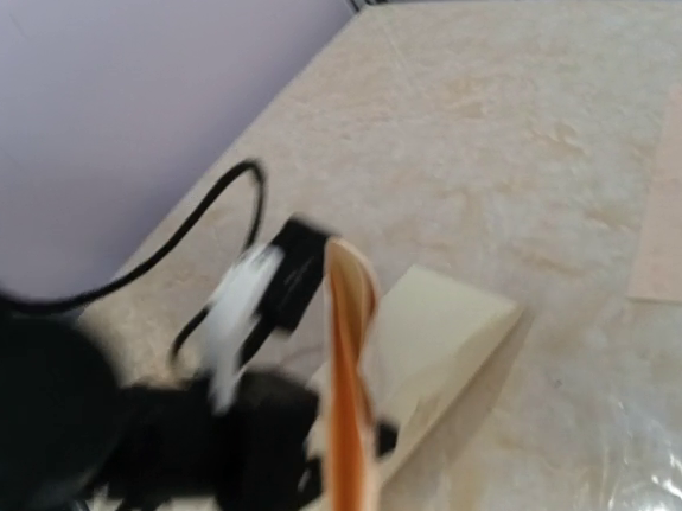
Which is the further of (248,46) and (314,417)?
(248,46)

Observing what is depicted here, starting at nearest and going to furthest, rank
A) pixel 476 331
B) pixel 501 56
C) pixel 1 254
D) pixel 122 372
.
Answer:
pixel 122 372 → pixel 476 331 → pixel 501 56 → pixel 1 254

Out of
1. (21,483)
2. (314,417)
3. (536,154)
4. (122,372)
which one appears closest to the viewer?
(21,483)

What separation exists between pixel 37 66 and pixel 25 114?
5.8 centimetres

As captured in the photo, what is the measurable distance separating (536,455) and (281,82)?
26.69 inches

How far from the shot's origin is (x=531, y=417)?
34.9 cm

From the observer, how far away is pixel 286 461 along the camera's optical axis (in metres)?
0.258

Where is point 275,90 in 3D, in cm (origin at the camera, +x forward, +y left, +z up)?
(86.1, 9.5, 24.0)

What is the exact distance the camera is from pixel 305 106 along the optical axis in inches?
29.65

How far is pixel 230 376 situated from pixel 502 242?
255 millimetres

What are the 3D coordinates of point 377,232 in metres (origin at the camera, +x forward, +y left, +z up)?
(0.527, -0.032, 0.020)

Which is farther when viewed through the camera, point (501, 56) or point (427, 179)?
point (501, 56)

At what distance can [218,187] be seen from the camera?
0.724m

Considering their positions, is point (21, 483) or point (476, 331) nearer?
point (21, 483)

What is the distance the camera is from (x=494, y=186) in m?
0.488

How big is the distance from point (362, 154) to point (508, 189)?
185 mm

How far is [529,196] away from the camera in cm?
46.1

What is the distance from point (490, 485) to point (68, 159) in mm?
620

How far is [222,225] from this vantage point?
673 mm

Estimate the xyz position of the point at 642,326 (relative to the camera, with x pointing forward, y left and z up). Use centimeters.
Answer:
(34.6, -18.4, -4.4)

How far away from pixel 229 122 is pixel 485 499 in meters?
0.644

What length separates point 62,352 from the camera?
0.181 meters

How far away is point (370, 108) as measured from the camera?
26.23 inches
